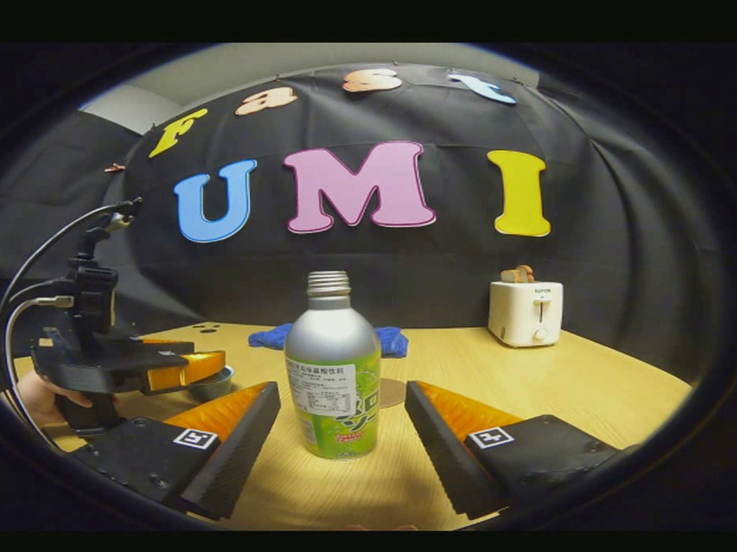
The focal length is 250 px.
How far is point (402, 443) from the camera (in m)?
0.210
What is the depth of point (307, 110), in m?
0.551
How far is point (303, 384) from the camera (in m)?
0.162
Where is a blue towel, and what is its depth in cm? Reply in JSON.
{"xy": [264, 337], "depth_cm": 59.4}
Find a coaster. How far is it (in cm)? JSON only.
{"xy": [392, 388], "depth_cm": 34.4}
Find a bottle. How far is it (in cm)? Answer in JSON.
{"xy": [331, 344], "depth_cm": 15.4}
